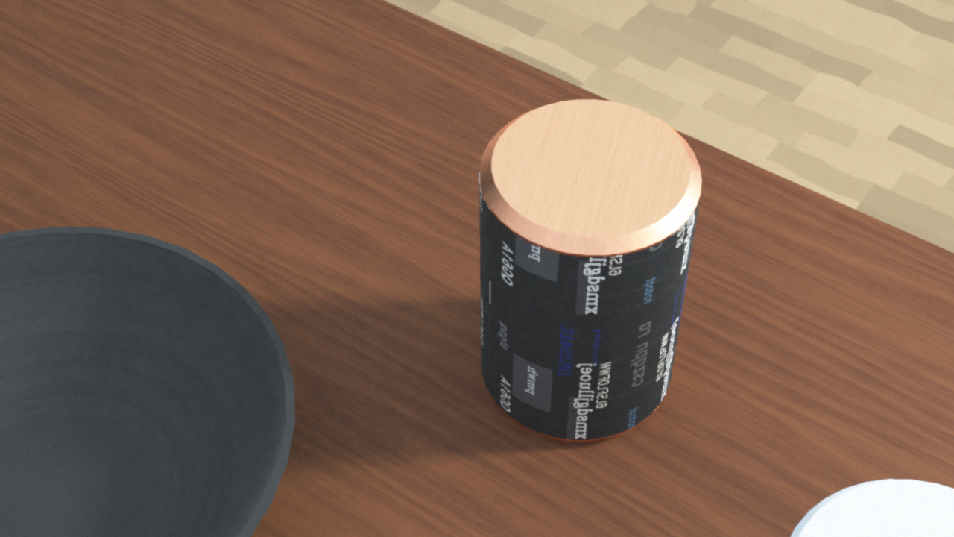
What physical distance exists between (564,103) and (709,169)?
15.5 cm

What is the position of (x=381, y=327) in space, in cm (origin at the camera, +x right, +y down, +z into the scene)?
(-3.9, 2.4, 54.8)

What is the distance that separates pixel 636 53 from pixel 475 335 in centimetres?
134.2

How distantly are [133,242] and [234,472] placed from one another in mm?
99

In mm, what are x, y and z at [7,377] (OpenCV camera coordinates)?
(-179, 42, 520)

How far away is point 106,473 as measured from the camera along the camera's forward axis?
49.7cm

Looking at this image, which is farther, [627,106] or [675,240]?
[627,106]

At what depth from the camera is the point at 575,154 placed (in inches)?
17.92

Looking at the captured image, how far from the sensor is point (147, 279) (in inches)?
20.41

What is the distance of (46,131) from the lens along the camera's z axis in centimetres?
62.8

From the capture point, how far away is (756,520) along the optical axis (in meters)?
0.487

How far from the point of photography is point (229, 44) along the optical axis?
0.670 m

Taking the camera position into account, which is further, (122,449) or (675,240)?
(122,449)

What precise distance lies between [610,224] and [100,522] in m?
0.211

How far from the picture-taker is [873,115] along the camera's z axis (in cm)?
174.4

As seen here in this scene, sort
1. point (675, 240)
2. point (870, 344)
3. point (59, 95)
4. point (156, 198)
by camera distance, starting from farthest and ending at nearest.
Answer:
point (59, 95)
point (156, 198)
point (870, 344)
point (675, 240)

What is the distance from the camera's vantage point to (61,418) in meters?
0.514
